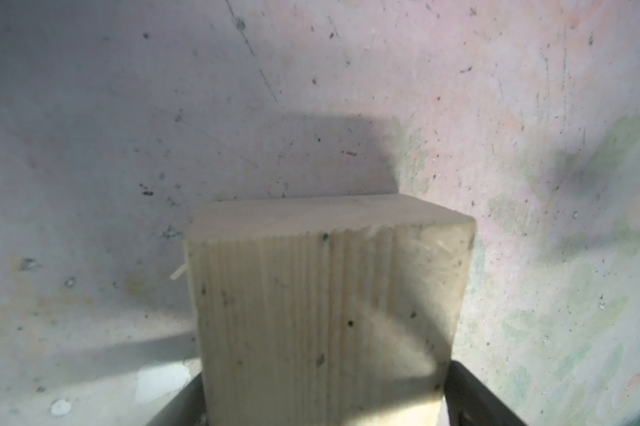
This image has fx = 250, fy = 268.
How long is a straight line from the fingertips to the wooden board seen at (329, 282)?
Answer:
About 48 millimeters from the wooden board seen at (329, 282).
